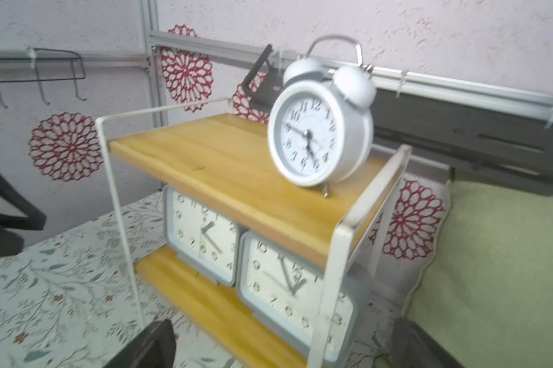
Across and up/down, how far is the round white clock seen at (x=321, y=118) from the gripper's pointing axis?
3.0 cm right, 3.6 cm up.
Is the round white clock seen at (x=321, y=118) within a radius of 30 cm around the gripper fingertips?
Yes.
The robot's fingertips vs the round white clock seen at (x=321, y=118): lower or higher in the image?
Lower.
